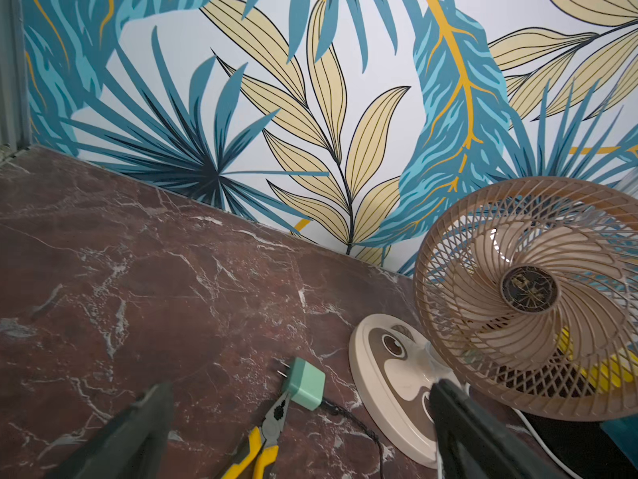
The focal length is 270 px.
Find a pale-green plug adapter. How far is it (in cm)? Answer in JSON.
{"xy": [305, 381], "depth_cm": 32.6}
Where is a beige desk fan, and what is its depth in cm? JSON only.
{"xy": [550, 280], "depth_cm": 30.8}
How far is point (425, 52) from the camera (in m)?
0.46
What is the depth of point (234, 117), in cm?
47.4
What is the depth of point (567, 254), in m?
0.30
